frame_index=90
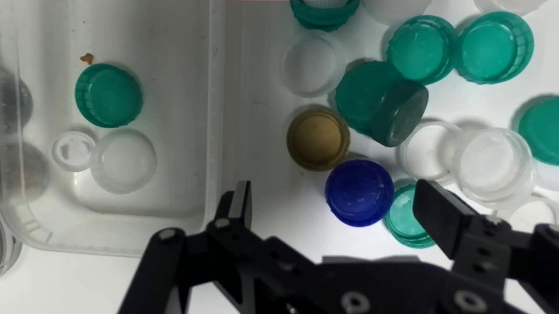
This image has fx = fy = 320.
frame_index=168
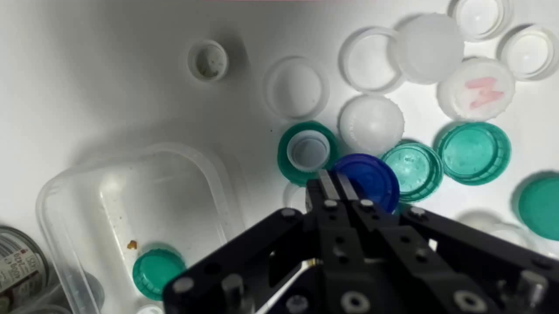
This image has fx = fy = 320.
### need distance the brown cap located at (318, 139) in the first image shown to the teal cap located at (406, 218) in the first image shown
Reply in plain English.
From the brown cap located at (318, 139) in the first image shown to the teal cap located at (406, 218) in the first image shown it is 3.0 in.

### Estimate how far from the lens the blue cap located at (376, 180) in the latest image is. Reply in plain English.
From the lens, the blue cap located at (376, 180) in the latest image is about 6.7 in away.

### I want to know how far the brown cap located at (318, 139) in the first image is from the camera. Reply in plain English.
The camera's distance to the brown cap located at (318, 139) in the first image comes out to 8.1 in.

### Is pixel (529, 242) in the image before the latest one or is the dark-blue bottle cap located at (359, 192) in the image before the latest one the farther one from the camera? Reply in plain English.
Between the dark-blue bottle cap located at (359, 192) in the image before the latest one and pixel (529, 242) in the image before the latest one, the one that lies farther from the camera is the dark-blue bottle cap located at (359, 192) in the image before the latest one.

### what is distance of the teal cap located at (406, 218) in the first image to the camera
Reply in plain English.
The estimated depth of the teal cap located at (406, 218) in the first image from the camera is 8.2 in.

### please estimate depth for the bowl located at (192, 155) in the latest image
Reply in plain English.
The bowl located at (192, 155) in the latest image appears at a camera distance of 9.1 in.

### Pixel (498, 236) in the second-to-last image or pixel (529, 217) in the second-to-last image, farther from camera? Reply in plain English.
Of pixel (498, 236) in the second-to-last image and pixel (529, 217) in the second-to-last image, the camera is farther from pixel (529, 217) in the second-to-last image.

